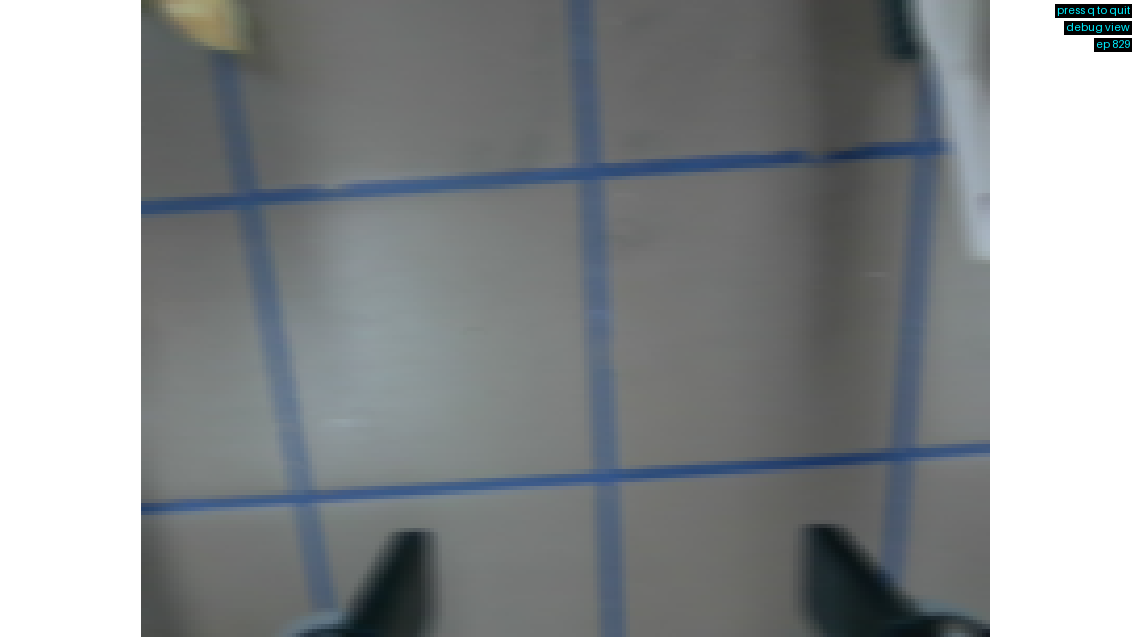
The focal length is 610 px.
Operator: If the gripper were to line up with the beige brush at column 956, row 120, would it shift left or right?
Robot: right
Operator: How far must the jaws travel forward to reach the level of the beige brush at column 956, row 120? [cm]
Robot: 22.0
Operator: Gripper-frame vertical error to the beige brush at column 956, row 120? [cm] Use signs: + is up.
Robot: 15.8
